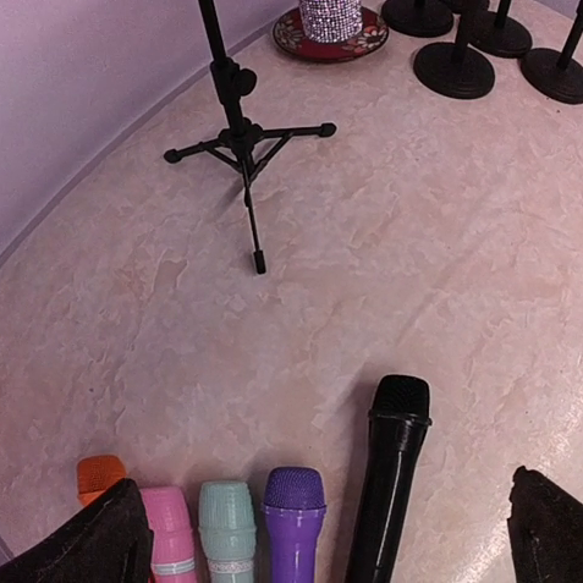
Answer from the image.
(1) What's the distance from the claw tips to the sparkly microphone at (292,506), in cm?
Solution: The Euclidean distance from the gripper fingertips to the sparkly microphone at (292,506) is 21.3 centimeters.
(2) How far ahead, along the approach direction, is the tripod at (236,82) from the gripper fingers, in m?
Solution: Only counting the approach direction, the tripod at (236,82) is forward of the fingertip plane by 0.277 meters.
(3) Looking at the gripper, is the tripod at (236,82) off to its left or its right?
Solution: To line up with the tripod at (236,82), the gripper must shift left.
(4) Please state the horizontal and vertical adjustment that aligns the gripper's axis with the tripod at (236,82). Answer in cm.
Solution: In the gripper frame, pointing the fingers straight at the tripod at (236,82) calls for a shift of 6.6 centimeters left and 9.8 centimeters up.
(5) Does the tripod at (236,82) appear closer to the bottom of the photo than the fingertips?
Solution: No.
